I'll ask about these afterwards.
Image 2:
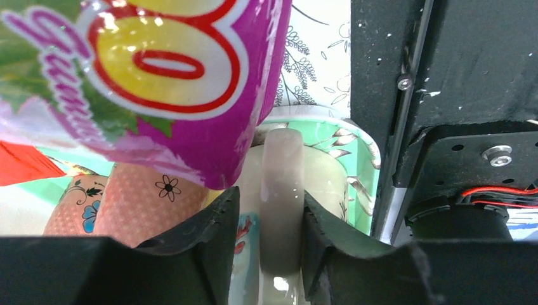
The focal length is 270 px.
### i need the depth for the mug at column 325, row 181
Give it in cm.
17.0 centimeters

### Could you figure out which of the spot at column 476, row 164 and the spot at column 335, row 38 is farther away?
the spot at column 476, row 164

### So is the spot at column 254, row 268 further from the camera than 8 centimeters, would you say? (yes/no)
yes

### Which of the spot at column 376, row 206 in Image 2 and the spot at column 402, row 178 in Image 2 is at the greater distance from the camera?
the spot at column 376, row 206 in Image 2

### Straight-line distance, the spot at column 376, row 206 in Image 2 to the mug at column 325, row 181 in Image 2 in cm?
10.5 centimeters

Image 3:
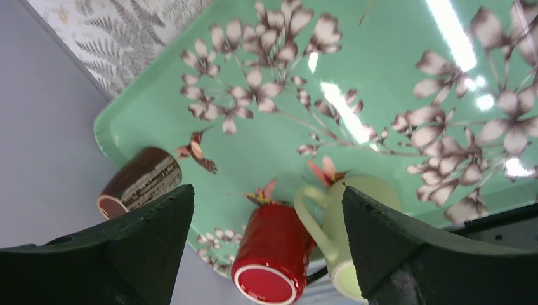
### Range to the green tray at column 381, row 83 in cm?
24.5 centimeters

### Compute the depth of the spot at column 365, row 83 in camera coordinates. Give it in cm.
24.9 centimeters

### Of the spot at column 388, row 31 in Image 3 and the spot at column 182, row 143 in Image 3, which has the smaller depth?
the spot at column 388, row 31 in Image 3

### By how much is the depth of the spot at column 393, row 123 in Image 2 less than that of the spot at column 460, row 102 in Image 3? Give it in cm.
7.0 centimeters

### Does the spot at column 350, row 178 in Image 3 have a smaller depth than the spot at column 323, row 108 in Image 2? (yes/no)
no

